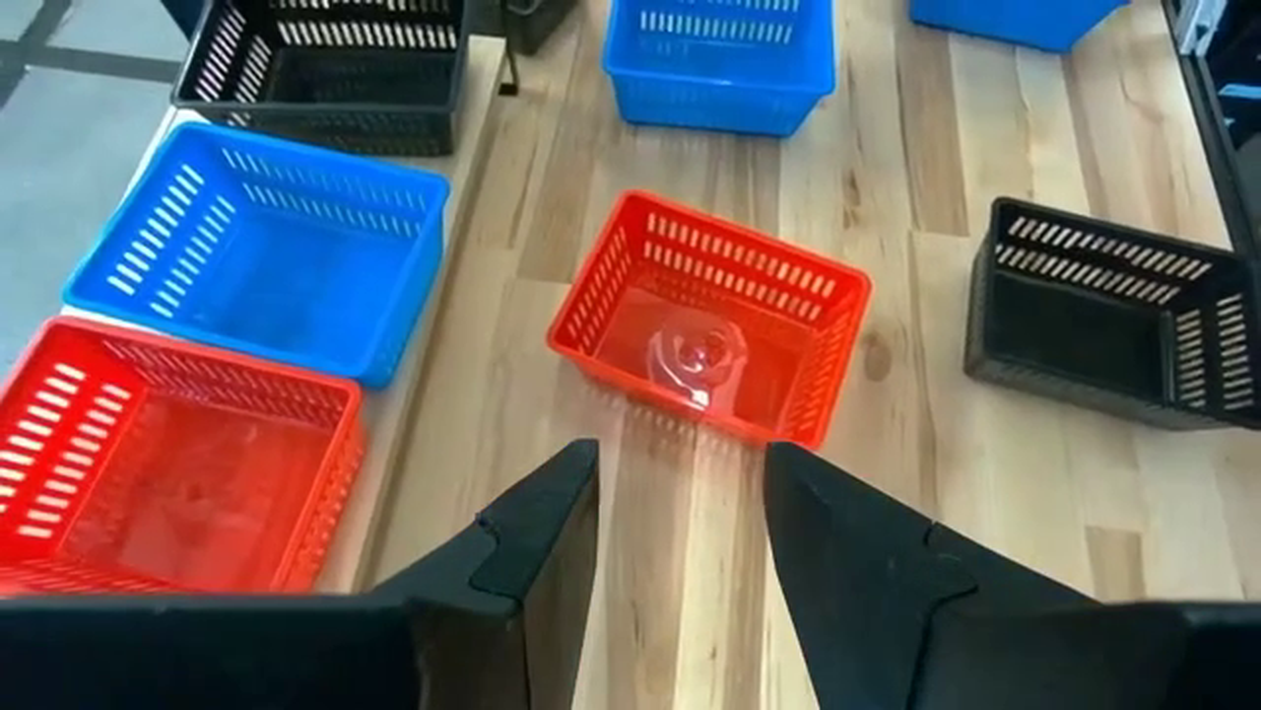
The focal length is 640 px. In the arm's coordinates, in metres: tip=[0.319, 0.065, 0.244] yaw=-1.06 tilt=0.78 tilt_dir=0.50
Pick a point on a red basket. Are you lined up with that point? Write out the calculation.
Red basket: at (712, 346)
Spot straight below the gripper: (652, 598)
Error right in the picture ≈ 0.039 m
Error up in the picture ≈ 0.148 m
Picture right, in the arm's axes = (cos(yaw), sin(yaw)) = (cos(-1.06), sin(-1.06)) = (0.489, -0.872)
Picture up, in the arm's axes = (-sin(yaw), cos(yaw)) = (0.872, 0.489)
Move = error right * picture right + error up * picture up = 0.039 * (0.489, -0.872) + 0.148 * (0.872, 0.489) = (0.148, 0.038) m
Goal = tip + move = (0.319, 0.065) + (0.148, 0.038) = (0.467, 0.103) m
Length of the move = sqrt(0.148^2 + 0.038^2) = 0.153 m
Lined up (within 0.02 m)? 0.153 >= 0.02, so no
